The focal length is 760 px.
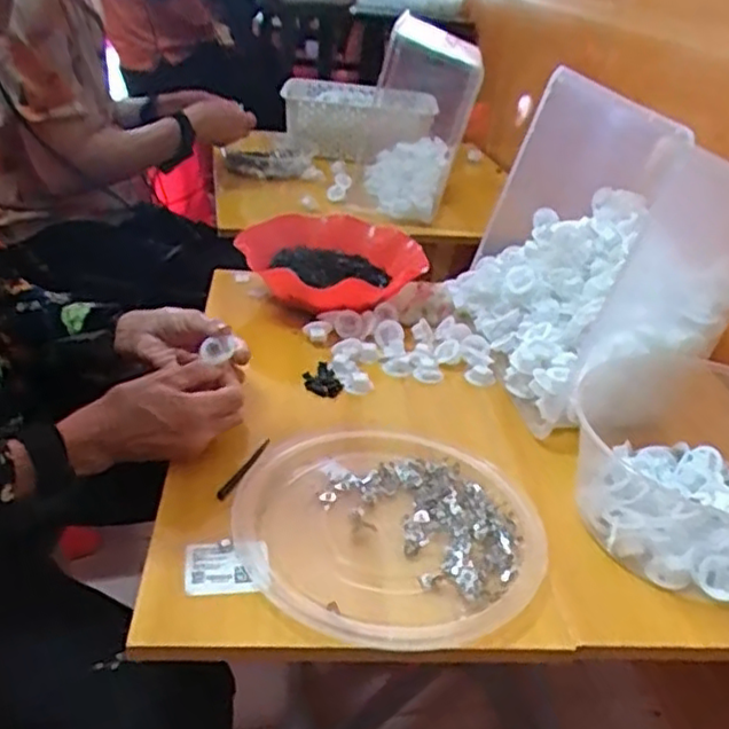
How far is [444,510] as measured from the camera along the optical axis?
0.61 meters

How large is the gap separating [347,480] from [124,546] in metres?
0.65

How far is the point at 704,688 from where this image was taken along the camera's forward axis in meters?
0.99

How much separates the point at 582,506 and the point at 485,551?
117mm

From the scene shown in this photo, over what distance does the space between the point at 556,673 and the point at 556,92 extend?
76.2cm

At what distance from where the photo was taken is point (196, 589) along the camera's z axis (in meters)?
0.53

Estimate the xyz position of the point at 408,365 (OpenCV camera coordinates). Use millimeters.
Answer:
(48, 1, 820)

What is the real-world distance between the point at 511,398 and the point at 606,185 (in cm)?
31.4

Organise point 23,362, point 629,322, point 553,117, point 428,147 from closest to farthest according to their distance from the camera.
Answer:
point 629,322
point 23,362
point 553,117
point 428,147

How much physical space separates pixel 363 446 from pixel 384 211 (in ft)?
2.28

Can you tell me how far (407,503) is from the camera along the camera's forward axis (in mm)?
616

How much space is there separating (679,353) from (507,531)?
0.790 feet

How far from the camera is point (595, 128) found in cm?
87.7

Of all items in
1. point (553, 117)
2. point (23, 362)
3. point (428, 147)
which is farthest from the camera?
point (428, 147)

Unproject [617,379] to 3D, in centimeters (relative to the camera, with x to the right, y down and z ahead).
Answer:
(22.4, 1.4, 67.1)

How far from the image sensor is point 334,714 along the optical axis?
0.97m

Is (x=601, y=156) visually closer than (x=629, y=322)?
No

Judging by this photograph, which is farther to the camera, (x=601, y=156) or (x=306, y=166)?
(x=306, y=166)

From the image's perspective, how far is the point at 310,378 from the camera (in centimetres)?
77.0

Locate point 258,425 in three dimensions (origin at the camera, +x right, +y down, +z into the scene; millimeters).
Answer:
(-104, 60, 743)

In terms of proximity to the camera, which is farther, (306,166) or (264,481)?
(306,166)

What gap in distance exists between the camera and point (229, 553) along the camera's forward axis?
554 millimetres

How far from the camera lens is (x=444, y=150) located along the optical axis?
1453 millimetres
